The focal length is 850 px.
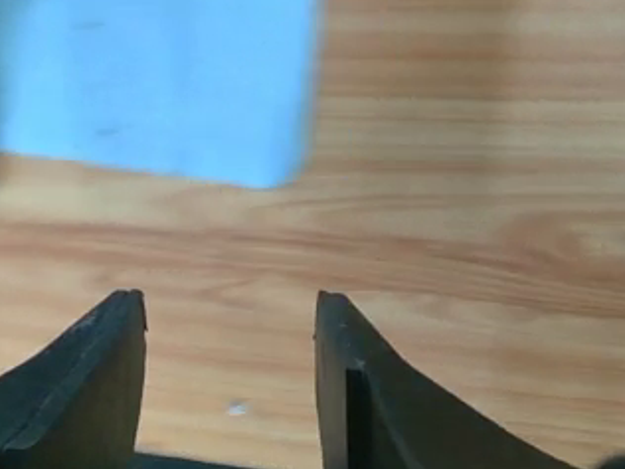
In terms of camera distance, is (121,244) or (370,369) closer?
(370,369)

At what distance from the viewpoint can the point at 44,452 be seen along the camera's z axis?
80 millimetres

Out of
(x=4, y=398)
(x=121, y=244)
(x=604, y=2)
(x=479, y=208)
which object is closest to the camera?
(x=4, y=398)

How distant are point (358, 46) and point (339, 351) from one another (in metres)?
0.076

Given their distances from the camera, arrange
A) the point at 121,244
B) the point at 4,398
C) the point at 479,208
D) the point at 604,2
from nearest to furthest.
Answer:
the point at 4,398
the point at 604,2
the point at 479,208
the point at 121,244

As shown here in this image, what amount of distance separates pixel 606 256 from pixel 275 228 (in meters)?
0.070

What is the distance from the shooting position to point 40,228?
202 millimetres

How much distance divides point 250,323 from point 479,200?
6.2 centimetres

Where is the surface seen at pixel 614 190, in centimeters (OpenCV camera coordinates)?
(6.0, -0.9, 17.2)

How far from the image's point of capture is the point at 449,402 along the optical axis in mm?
97

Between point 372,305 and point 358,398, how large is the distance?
0.100 m

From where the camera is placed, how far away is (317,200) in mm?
185

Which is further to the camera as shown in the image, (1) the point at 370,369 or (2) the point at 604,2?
(2) the point at 604,2

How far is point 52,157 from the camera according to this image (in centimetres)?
19.1

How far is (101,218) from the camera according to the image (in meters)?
0.198

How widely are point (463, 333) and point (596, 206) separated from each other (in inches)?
1.62

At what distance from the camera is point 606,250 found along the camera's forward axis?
178 millimetres

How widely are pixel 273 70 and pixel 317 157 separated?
21mm

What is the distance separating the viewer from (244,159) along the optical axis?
0.183m

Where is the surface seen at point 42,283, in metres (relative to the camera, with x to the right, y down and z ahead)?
(-0.068, 0.012, 0.210)

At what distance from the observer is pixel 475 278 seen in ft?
0.613

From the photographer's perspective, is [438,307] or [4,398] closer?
[4,398]

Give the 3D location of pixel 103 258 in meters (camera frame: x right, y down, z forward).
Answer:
(-0.050, 0.006, 0.203)
